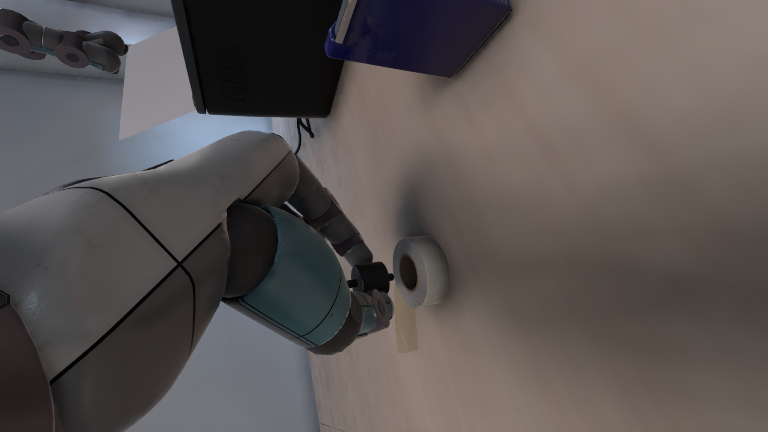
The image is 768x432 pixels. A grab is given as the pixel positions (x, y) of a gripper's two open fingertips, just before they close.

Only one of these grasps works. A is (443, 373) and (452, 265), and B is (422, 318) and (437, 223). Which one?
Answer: B

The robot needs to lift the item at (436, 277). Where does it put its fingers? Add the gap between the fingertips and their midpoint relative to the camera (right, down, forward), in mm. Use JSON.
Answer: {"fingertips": [[415, 223], [435, 318]], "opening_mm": 74, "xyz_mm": [32, 42, 232]}

